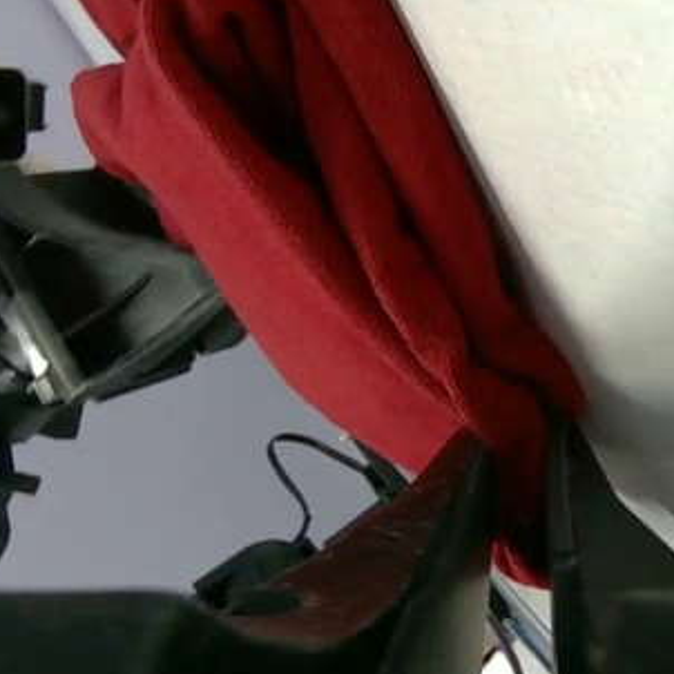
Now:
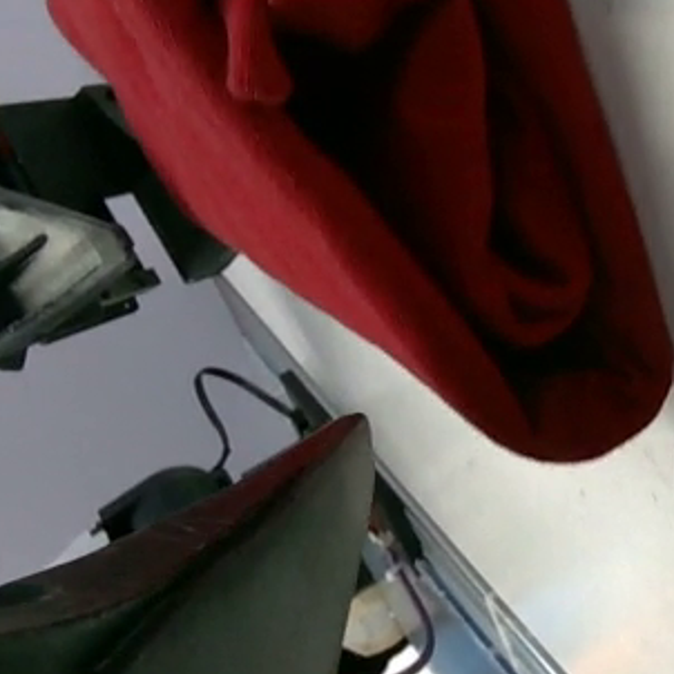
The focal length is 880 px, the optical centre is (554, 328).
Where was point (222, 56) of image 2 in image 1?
moved
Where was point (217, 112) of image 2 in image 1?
moved
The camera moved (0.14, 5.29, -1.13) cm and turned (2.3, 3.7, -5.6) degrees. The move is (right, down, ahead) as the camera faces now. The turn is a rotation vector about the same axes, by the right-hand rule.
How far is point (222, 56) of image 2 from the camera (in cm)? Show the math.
Same point in image 1: it moved, so can't triangulate
Estimated depth ≈ 10.5 cm
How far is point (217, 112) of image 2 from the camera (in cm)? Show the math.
Same point in image 1: it moved, so can't triangulate
Estimated depth ≈ 10.6 cm
